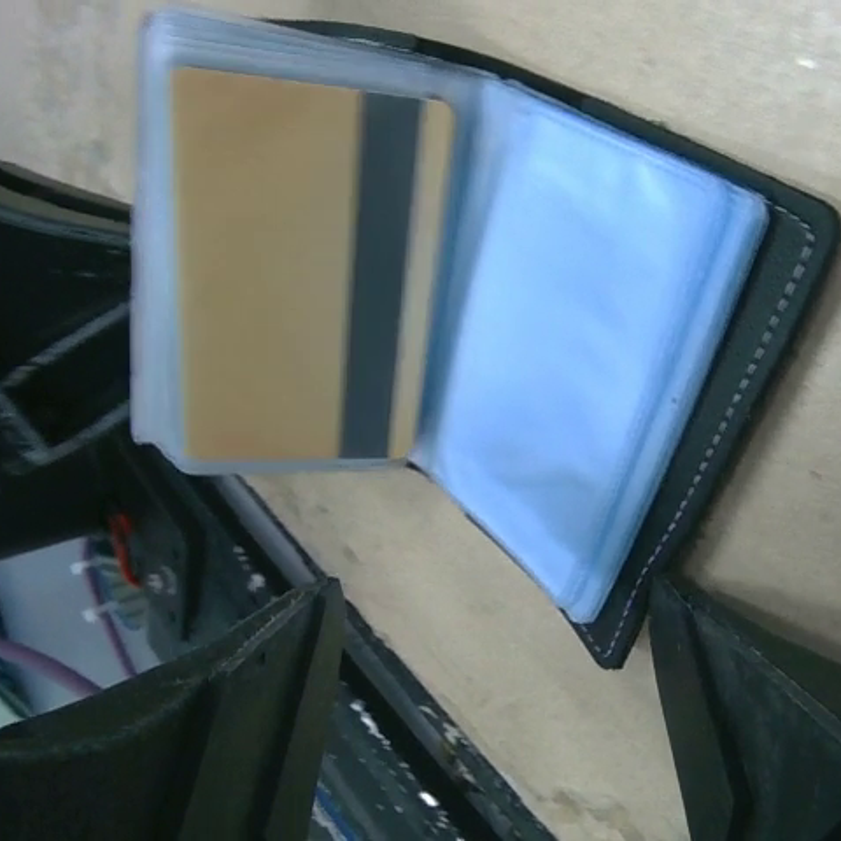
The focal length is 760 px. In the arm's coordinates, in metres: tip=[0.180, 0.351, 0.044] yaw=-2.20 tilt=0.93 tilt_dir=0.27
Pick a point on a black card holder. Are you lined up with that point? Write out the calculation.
Black card holder: at (805, 232)
Where the gripper would land if lowered straight down: (569, 533)
Error right in the picture ≈ 0.043 m
Error up in the picture ≈ 0.063 m
Picture right, in the arm's axes = (cos(yaw), sin(yaw)) = (cos(-2.20), sin(-2.20)) = (-0.589, -0.808)
Picture up, in the arm's axes = (-sin(yaw), cos(yaw)) = (0.808, -0.589)
Move = error right × picture right + error up × picture up = 0.043 × (-0.589, -0.808) + 0.063 × (0.808, -0.589) = (0.026, -0.072) m
Target = tip + move = (0.180, 0.351) + (0.026, -0.072) = (0.206, 0.279) m
Distance to move = √(0.026² + (-0.072)²) = 0.077 m
Lined up (within 0.02 m)? 0.077 ≥ 0.02, so no
